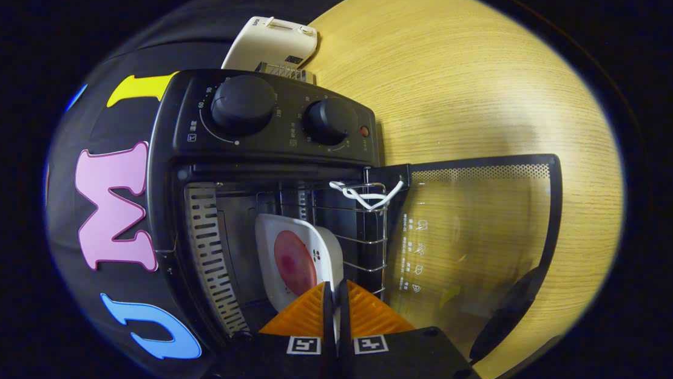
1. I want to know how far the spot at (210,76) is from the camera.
7.8 cm
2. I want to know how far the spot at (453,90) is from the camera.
12.3 cm
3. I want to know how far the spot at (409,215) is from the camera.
16.9 cm
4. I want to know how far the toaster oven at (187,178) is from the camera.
8.2 cm
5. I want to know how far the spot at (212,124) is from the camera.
8.1 cm
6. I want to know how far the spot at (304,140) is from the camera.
11.5 cm
